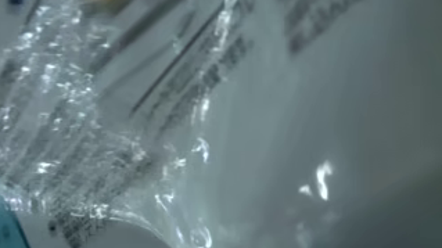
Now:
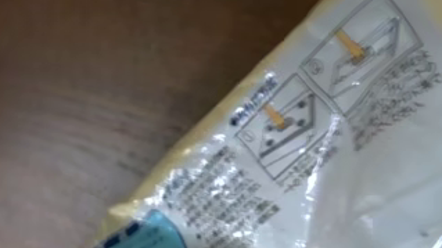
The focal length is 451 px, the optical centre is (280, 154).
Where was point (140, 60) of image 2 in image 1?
out of view
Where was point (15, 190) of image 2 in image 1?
out of view
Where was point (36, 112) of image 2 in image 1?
out of view
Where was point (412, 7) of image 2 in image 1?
out of view
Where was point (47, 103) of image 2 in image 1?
out of view
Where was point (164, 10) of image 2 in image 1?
out of view
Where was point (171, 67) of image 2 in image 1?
out of view
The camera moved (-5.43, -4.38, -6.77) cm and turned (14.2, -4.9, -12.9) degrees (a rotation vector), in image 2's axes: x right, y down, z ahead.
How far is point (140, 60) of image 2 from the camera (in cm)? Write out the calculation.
Match in image 1: out of view, so can't triangulate
Depth ≈ 18.5 cm
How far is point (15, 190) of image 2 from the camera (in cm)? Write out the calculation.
Match in image 1: out of view, so can't triangulate
Depth ≈ 24.0 cm
